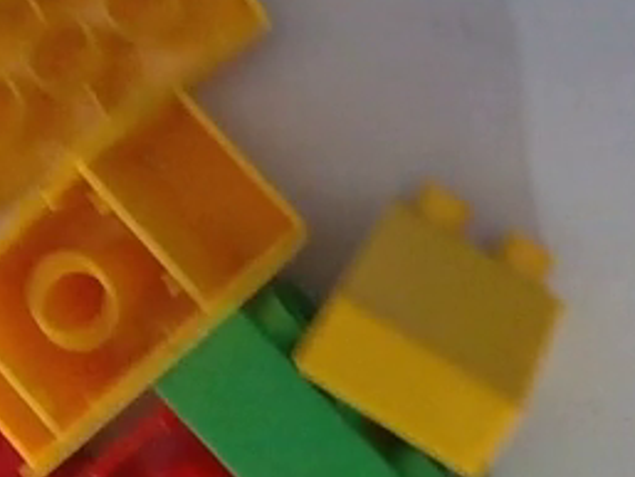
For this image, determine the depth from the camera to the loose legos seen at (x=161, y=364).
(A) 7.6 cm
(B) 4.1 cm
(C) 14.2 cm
C
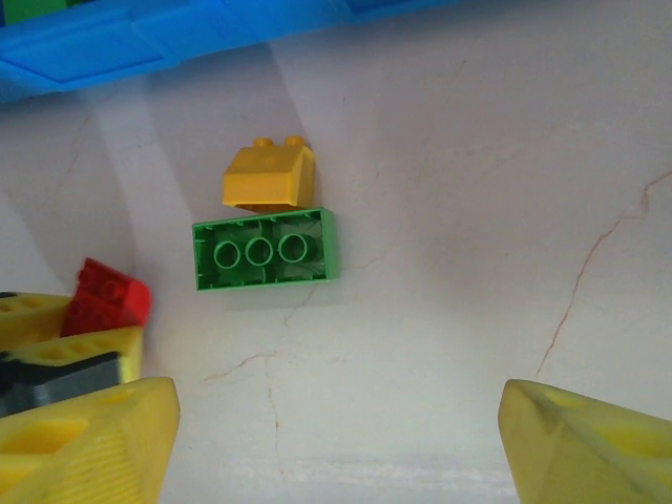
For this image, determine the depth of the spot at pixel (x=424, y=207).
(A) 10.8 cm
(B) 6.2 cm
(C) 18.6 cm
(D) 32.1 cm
C
